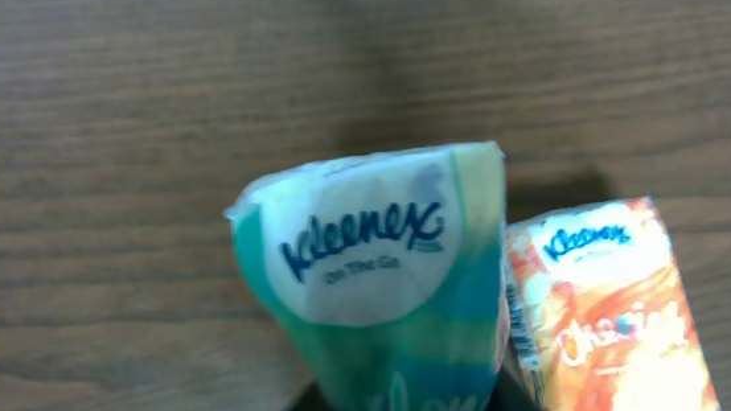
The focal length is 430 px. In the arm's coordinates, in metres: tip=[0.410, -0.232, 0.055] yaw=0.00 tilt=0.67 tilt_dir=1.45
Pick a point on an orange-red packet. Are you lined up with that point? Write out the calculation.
Orange-red packet: pixel (606, 336)
Spot straight below the gripper: (406, 381)
Error right in the picture ≈ 0.064 m
Error up in the picture ≈ 0.009 m
Picture right, in the arm's axes = (cos(yaw), sin(yaw)) = (cos(0.00), sin(0.00)) = (1.000, 0.000)
Picture up, in the arm's axes = (-sin(yaw), cos(yaw)) = (0.000, 1.000)
Move = error right × picture right + error up × picture up = 0.064 × (1.000, 0.000) + 0.009 × (0.000, 1.000) = (0.064, 0.009) m
Target = tip + move = (0.410, -0.232) + (0.064, 0.009) = (0.474, -0.223) m
Distance to move = √(0.064² + 0.009²) = 0.065 m
Lined up (within 0.02 m)? 0.065 ≥ 0.02, so no
